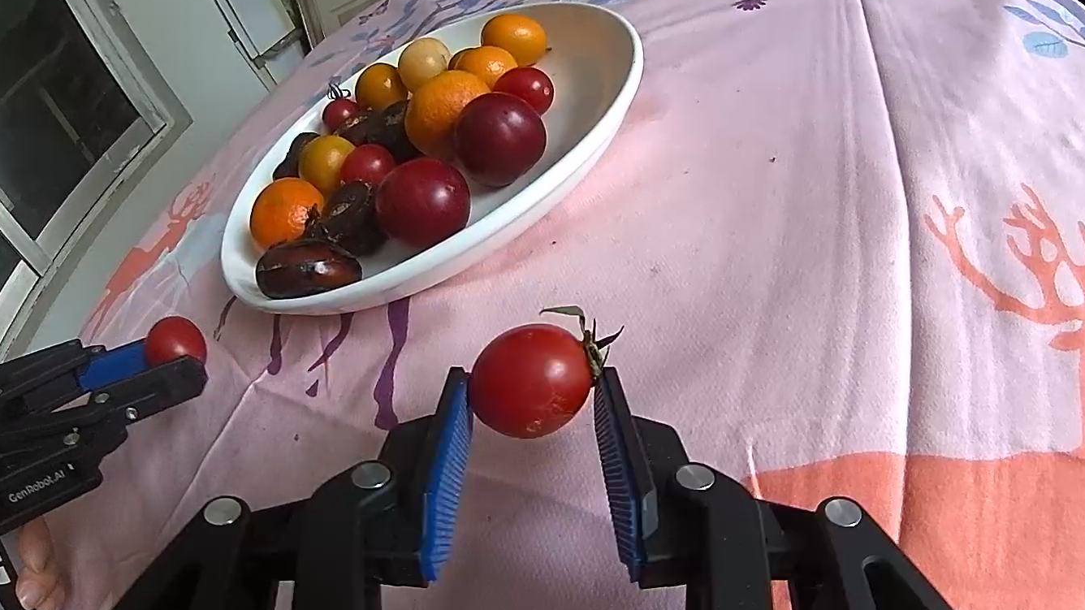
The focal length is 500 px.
The span of the red tomato at (529, 386) from edge to edge is 1.0in.
The white plate at (592, 63) sits 10.1in from the camera.
The camera is separated from the red tomato at (529, 386) by 4.3in.
